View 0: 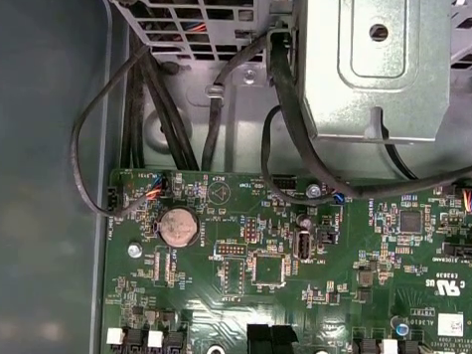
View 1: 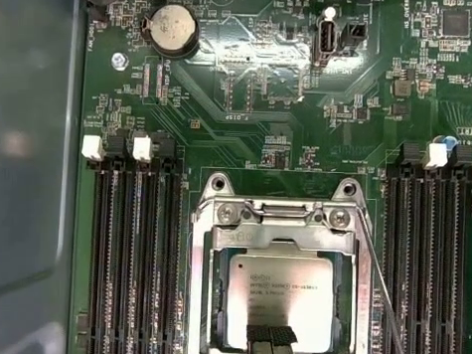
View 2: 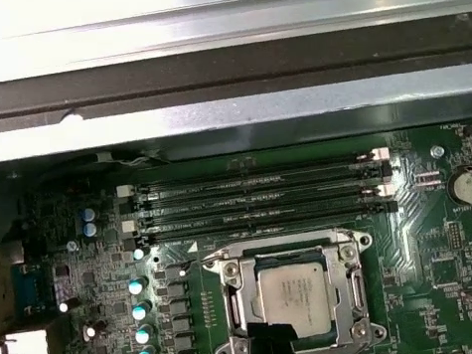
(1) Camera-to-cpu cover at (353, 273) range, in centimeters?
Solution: 23 centimeters.
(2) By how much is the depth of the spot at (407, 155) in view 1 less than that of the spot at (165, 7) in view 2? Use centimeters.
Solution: 12 centimeters.
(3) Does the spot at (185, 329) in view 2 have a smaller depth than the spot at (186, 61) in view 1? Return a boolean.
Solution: False
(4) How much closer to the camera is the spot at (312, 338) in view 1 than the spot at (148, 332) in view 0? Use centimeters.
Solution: 4 centimeters.
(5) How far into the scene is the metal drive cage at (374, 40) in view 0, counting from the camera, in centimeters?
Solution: 13 centimeters.
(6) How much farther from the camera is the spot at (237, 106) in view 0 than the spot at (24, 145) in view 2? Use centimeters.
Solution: 14 centimeters.
